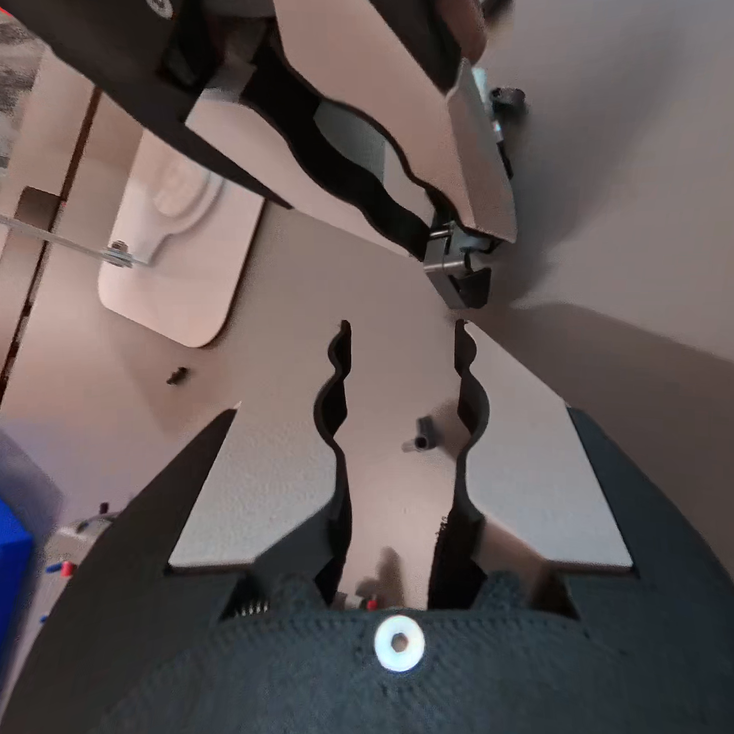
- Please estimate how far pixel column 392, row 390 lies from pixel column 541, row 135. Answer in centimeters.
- 13.7 cm
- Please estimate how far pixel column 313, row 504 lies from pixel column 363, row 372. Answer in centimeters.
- 14.1 cm
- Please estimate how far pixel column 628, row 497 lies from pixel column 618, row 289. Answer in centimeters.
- 11.2 cm
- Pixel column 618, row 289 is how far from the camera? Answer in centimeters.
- 15.0 cm
